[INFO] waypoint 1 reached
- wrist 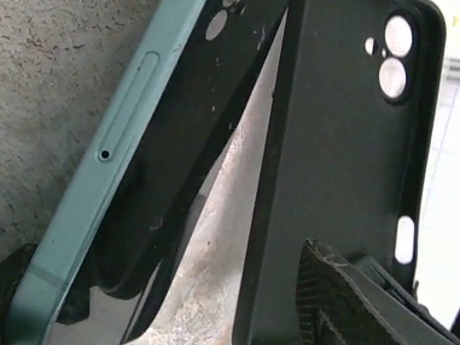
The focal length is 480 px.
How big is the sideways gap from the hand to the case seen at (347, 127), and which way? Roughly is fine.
7 cm to the right
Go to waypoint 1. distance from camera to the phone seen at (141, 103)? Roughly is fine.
8 cm
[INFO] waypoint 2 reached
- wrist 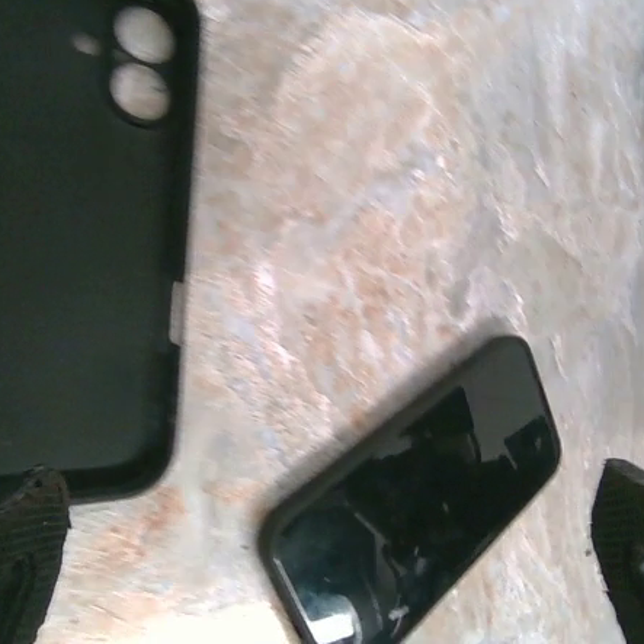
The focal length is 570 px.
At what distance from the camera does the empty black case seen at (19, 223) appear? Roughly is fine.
15 cm
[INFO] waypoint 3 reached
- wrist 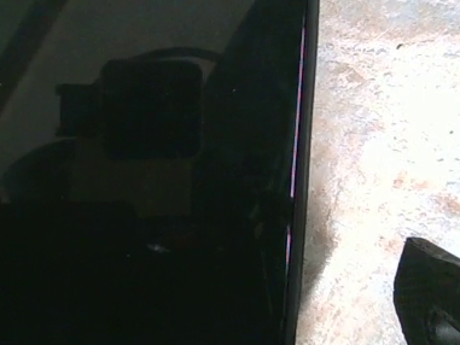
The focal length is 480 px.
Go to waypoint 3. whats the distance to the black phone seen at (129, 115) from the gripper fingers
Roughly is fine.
3 cm
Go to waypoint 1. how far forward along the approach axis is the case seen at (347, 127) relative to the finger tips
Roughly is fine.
8 cm
